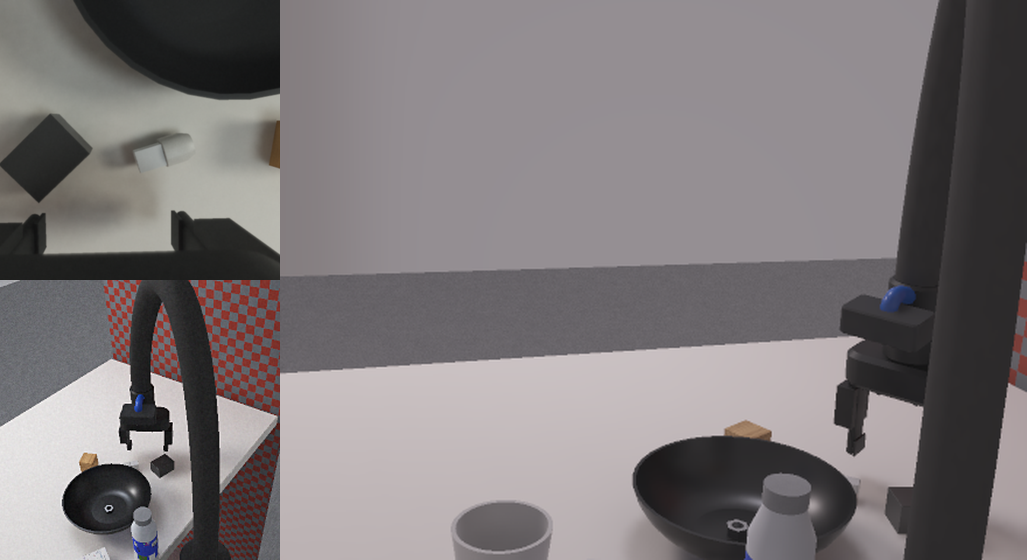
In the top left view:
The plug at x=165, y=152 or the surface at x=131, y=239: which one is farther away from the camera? the surface at x=131, y=239
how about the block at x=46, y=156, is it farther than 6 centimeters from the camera yes
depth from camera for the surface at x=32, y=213 about 16.1 centimeters
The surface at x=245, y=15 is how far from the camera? about 16.3 centimeters
